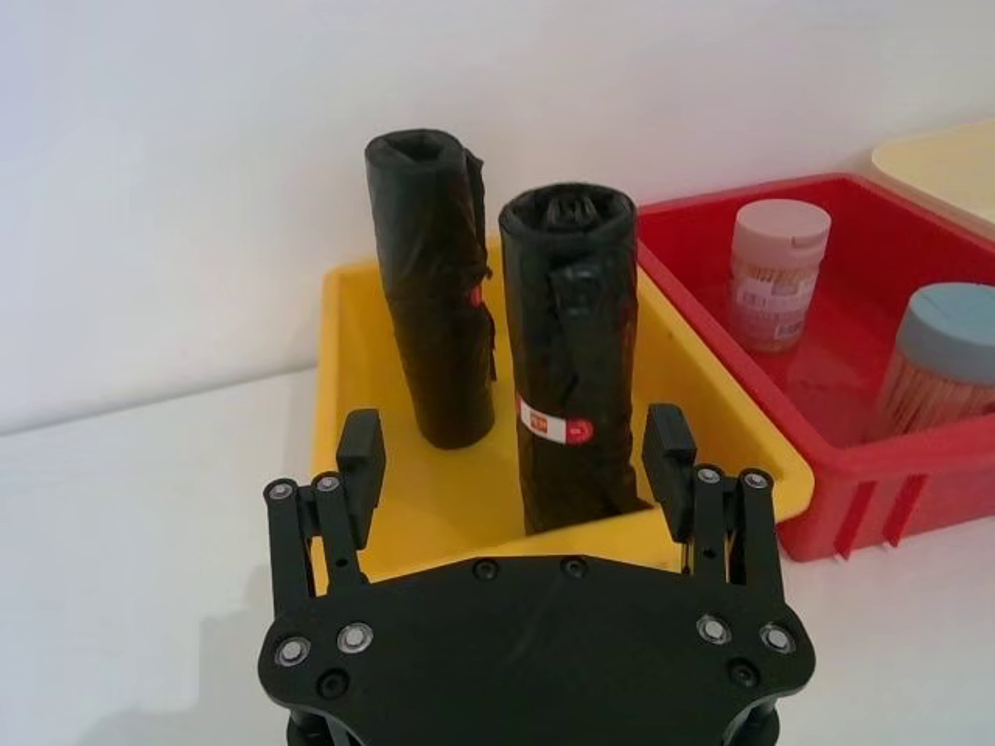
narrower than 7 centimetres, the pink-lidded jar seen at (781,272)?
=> Yes.
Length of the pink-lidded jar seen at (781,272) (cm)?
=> 8.9 centimetres.
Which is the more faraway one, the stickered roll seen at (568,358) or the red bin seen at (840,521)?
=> The red bin.
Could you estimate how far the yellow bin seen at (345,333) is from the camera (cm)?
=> 34.0 centimetres.
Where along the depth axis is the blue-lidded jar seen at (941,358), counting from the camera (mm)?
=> 252 millimetres.
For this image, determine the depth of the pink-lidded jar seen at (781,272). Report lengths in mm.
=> 340 millimetres.
